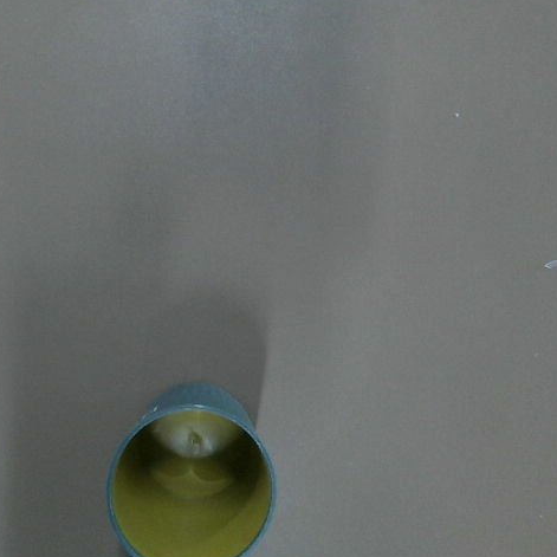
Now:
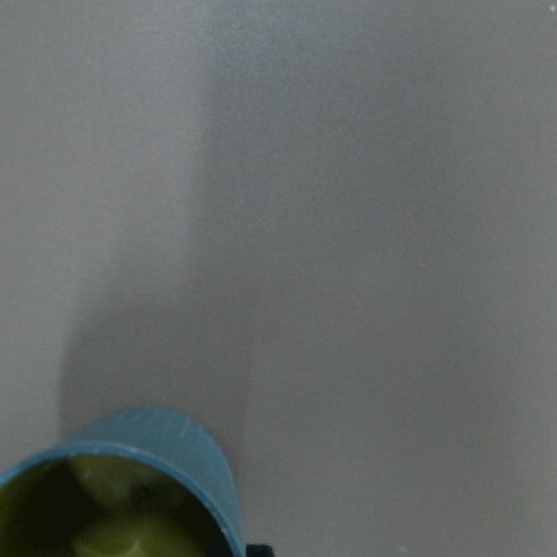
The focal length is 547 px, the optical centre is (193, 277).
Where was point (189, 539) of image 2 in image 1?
[218, 458]
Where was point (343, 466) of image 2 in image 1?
[317, 412]
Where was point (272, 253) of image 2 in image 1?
[272, 274]
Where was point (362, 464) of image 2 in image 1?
[329, 410]
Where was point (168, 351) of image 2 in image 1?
[204, 338]
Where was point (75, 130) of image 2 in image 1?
[141, 191]
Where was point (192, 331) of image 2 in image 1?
[220, 325]
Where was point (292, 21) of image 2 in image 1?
[287, 118]
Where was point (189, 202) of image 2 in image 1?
[218, 240]
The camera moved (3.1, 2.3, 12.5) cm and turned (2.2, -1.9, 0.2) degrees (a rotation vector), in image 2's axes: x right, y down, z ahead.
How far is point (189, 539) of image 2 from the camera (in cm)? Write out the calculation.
In image 1: (218, 458)
Lens distortion: small
With the camera's turn undone = (218, 458) rotated by (-2.2, 1.9, -0.2) degrees = (237, 482)
Disparity in y = 482 - 539 = -57 px
Pixels from centre = 482 - 277 = 205 px
Depth = (focal length · move down - pixels from centre · move ahead) / disparity = (547 · 2.3 - 205 · 12.5) / (-57) = (1258.1 - 2562.5) / (-57) = -1304.4 / (-57) = 22.9 cm
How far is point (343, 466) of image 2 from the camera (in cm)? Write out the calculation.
In image 1: (317, 412)
Lens distortion: small
With the camera's turn undone = (317, 412) rotated by (-2.2, 1.9, -0.2) degrees = (338, 435)
Disparity in y = 435 - 466 = -31 px
Pixels from centre = 435 - 277 = 158 px
Depth = (focal length · move down - pixels from centre · move ahead) / disparity = (547 · 2.3 - 158 · 12.5) / (-31) = (1258.1 - 1975) / (-31) = -716.9 / (-31) = 23.1 cm
